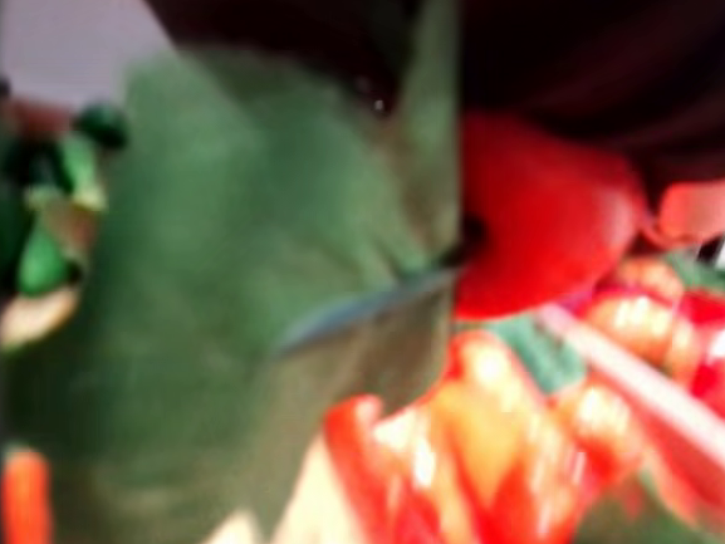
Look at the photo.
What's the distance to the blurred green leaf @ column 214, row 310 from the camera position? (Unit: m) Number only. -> 0.075
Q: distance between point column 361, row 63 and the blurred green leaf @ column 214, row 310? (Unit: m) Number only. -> 0.060
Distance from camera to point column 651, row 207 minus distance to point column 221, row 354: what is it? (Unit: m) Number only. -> 0.026
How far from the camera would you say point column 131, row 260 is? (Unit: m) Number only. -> 0.073
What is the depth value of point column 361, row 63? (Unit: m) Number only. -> 0.081
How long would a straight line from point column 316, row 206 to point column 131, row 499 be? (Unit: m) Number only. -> 0.069
